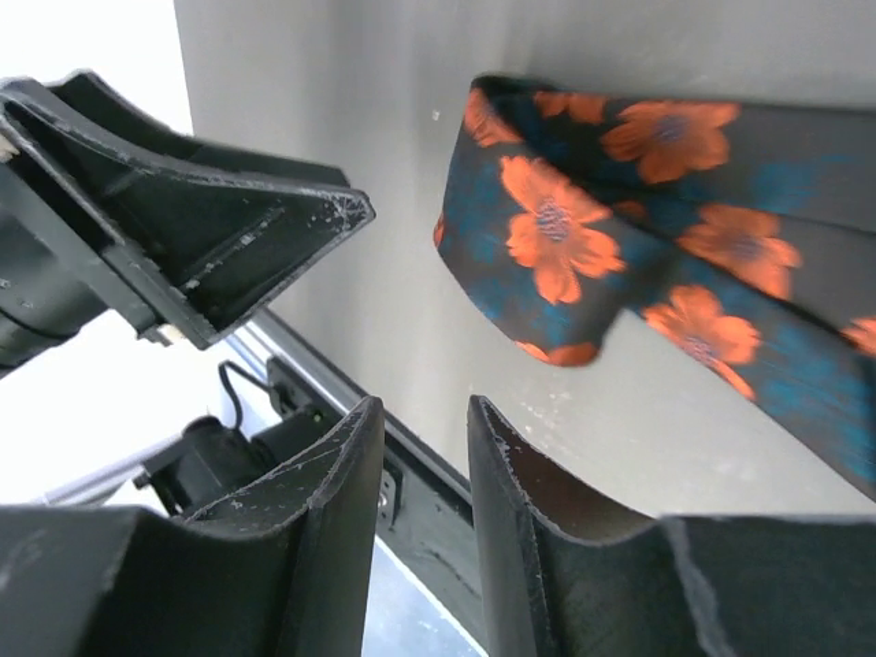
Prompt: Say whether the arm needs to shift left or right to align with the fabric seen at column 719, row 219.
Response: right

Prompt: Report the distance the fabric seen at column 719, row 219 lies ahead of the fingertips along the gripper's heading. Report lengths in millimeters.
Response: 73

